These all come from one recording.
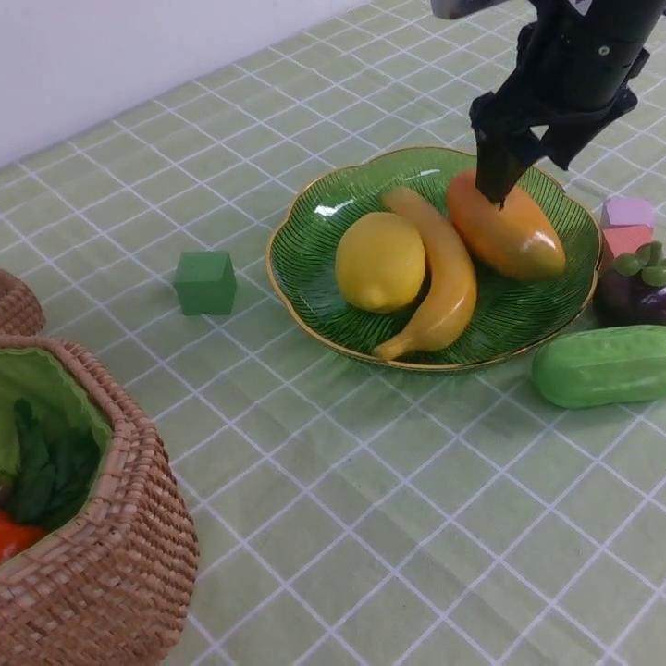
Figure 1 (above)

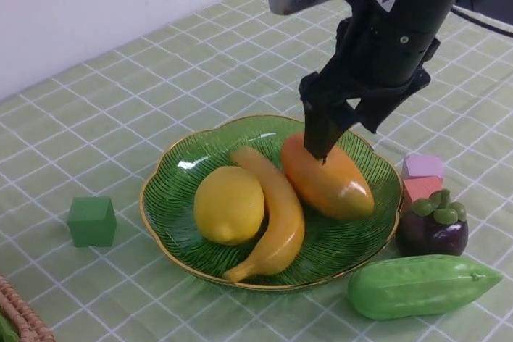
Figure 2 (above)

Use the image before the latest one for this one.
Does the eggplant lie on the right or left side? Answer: right
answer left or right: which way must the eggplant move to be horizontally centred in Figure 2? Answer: left
